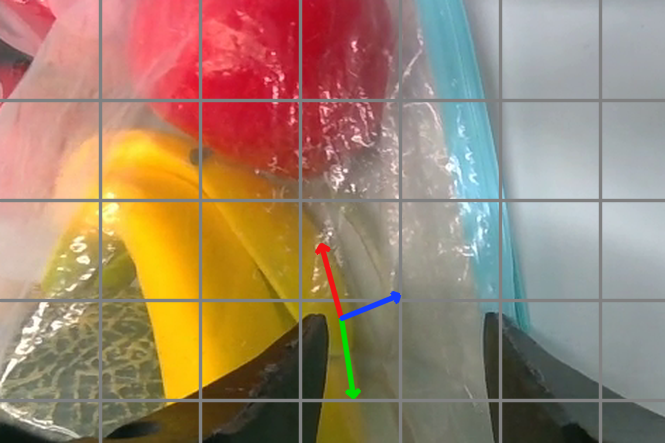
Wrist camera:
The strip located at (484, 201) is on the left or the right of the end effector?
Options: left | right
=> right
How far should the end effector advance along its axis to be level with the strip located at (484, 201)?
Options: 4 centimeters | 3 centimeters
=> 3 centimeters
